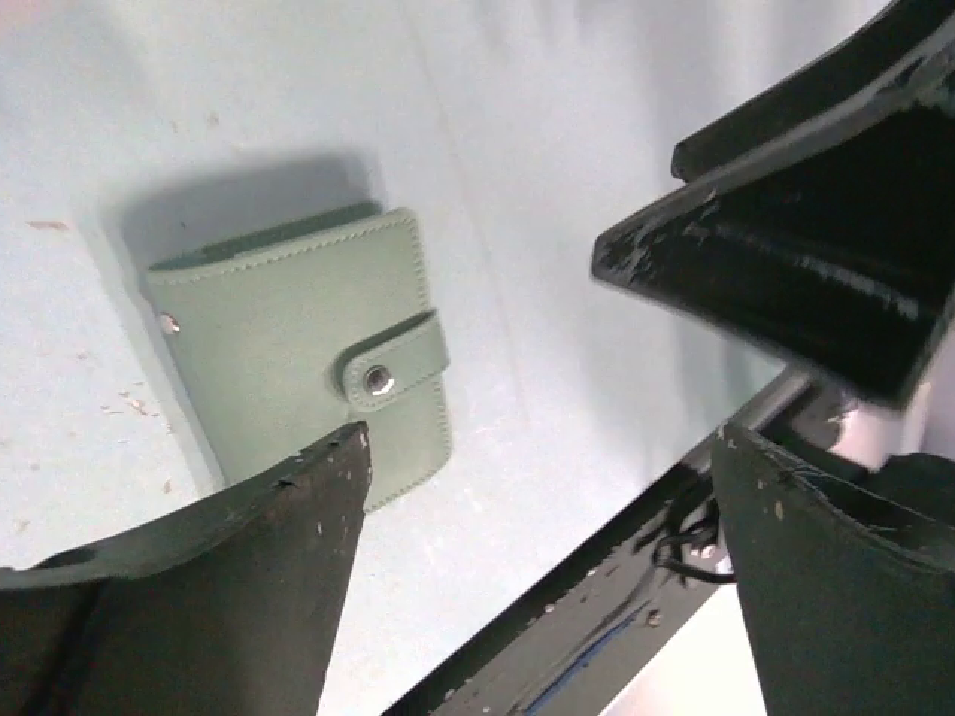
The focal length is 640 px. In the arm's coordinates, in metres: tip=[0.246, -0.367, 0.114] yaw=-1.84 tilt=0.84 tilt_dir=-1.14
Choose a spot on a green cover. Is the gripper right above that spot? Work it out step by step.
Green cover: pixel (293, 305)
Going straight down, the gripper lands at: (352, 336)
Gap right in the image ≈ -0.019 m
Gap up in the image ≈ 0.015 m
Image right, in the arm's axes = (cos(yaw), sin(yaw)) = (cos(-1.84), sin(-1.84)) = (-0.266, -0.964)
Image up, in the arm's axes = (-sin(yaw), cos(yaw)) = (0.964, -0.266)
Move = gap right * image right + gap up * image up = -0.019 * (-0.266, -0.964) + 0.015 * (0.964, -0.266) = (0.020, 0.014) m
Target = tip + move = (0.246, -0.367) + (0.020, 0.014) = (0.266, -0.353) m
Distance to move = sqrt(0.020^2 + 0.014^2) = 0.024 m
Lined up (within 0.02 m)? 0.024 >= 0.02, so no
